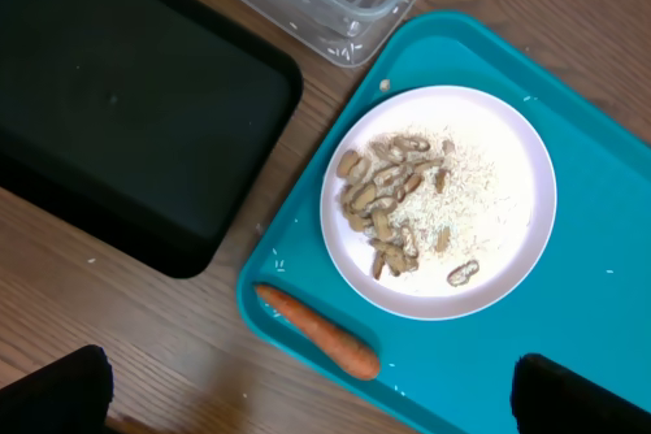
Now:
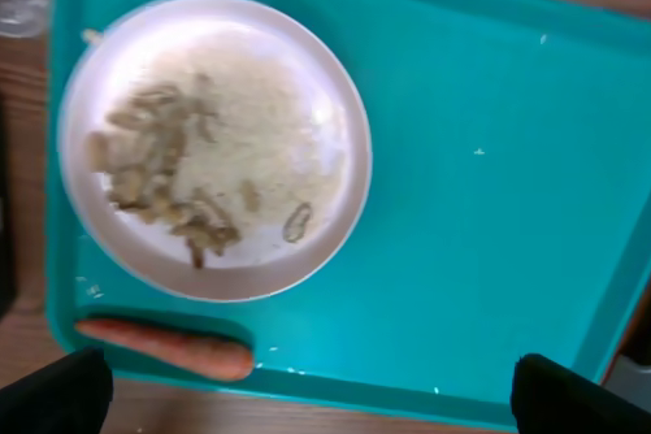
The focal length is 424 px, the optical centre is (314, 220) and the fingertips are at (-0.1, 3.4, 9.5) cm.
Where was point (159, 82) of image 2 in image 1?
[419, 135]
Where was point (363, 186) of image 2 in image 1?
[526, 267]
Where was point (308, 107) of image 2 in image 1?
[511, 192]
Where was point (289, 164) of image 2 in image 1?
[479, 227]
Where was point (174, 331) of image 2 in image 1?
[329, 322]
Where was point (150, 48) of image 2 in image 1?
[423, 111]
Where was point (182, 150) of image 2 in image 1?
[415, 188]
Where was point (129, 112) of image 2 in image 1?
[387, 146]
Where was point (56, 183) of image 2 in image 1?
[311, 175]
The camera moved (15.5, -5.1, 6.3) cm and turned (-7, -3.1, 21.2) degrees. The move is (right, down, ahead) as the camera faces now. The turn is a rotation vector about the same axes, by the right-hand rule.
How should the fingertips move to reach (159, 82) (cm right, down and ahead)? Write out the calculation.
Match in image 1: (419, 135)
Lens distortion: small
Without the rotation = (419, 135) rotated by (7, 3.1, -21.2) degrees = (398, 40)
Disparity in x = 398 - 159 = 239 px
Pixels from centre = 398 - 314 = 84 px
Depth = (focal length * move right - pixels from centre * move ahead) / disparity = (424 * 15.5 - 84 * 6.3) / 239 = (6572 - 529.2) / 239 = 6042.8 / 239 = 25.3 cm
Right of the camera = (x - centre x) * depth / focal length = (159 - 314) * 25.3 / 424 = -9.2 cm
Down from the camera = (y - centre y) * depth / focal length = (82 - 220) * 25.3 / 424 = -8.2 cm
Offset = (right, down, depth) - fingertips = (-9.2, -8.2, 25.3) - (-0.1, 3.4, 9.5) = (-9.1, -11.6, 15.8) cm
If I closed now, would that point be between the fingertips? no
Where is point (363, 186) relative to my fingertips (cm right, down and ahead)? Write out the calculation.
Match in image 1: (526, 267)
Lens distortion: small
Without the rotation = (526, 267) rotated by (7, 3.1, -21.2) degrees = (549, 130)
Disparity in x = 549 - 363 = 186 px
Pixels from centre = 549 - 314 = 235 px
Depth = (focal length * move right - pixels from centre * move ahead) / disparity = (424 * 15.5 - 235 * 6.3) / 186 = (6572 - 1480.5) / 186 = 5091.5 / 186 = 27.4 cm
Right of the camera = (x - centre x) * depth / focal length = (363 - 314) * 27.4 / 424 = 3.2 cm
Down from the camera = (y - centre y) * depth / focal length = (186 - 220) * 27.4 / 424 = -2.2 cm
Offset = (right, down, depth) - fingertips = (3.2, -2.2, 27.4) - (-0.1, 3.4, 9.5) = (3.3, -5.6, 17.9) cm
If I closed now, would that point be between the fingertips? no
